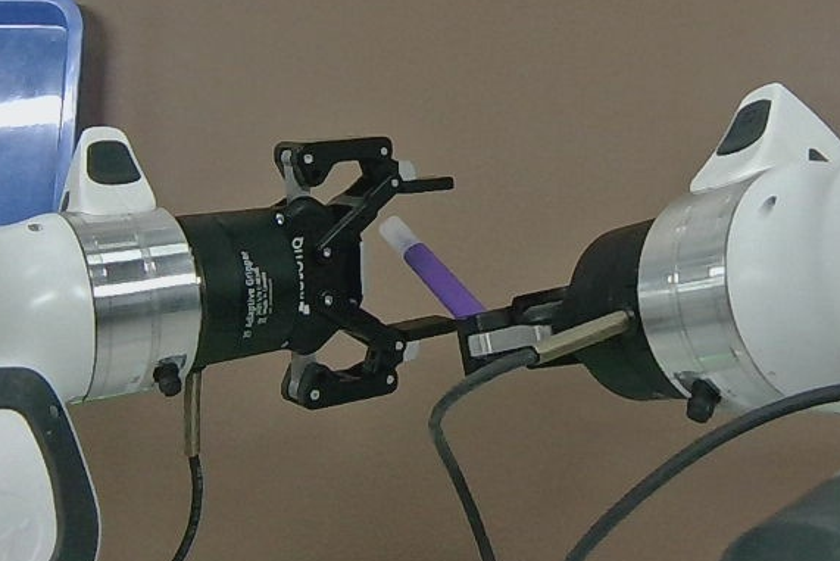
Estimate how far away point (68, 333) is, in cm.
42.7
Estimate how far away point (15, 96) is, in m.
0.885
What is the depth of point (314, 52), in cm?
89.5
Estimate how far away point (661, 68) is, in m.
0.896
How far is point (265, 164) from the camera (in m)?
0.883
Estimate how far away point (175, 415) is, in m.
0.846
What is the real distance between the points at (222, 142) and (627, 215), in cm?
36.1
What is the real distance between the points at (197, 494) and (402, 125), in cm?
35.3
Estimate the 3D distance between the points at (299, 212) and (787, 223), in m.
0.290
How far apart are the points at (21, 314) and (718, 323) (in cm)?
28.5
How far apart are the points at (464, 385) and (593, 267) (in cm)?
46.8
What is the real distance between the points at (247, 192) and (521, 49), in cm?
27.0
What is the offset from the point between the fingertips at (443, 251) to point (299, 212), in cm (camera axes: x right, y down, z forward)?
-7.0, -2.7, -7.6
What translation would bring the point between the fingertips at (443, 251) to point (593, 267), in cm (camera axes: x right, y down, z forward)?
7.8, -1.1, -19.1
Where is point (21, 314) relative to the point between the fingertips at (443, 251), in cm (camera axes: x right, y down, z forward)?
-15.9, 0.9, -19.2
